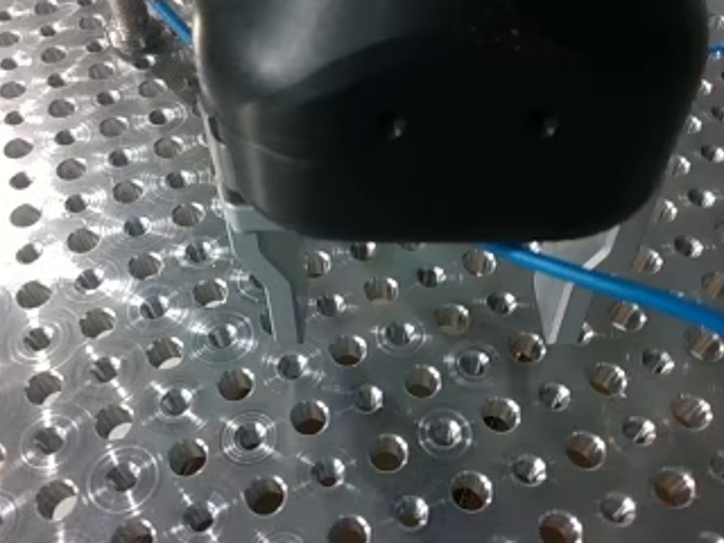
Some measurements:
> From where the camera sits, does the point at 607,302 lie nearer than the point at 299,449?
no
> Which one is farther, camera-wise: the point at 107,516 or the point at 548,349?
Between the point at 107,516 and the point at 548,349, the greater distance from the camera belongs to the point at 548,349.
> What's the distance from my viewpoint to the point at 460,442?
Along the camera's viewing axis, the point at 460,442 is 15.7 centimetres out.
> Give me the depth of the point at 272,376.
The estimated depth of the point at 272,376 from the camera is 16.7 centimetres.
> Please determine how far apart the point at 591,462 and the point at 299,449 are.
As the crow flies, the point at 591,462 to the point at 299,449 is 6.8 centimetres.
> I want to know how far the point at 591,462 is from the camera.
Relative to the camera, the point at 591,462 sits at a depth of 15.7 centimetres.
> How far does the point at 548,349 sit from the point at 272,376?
As the crow flies, the point at 272,376 to the point at 548,349 is 6.9 centimetres.
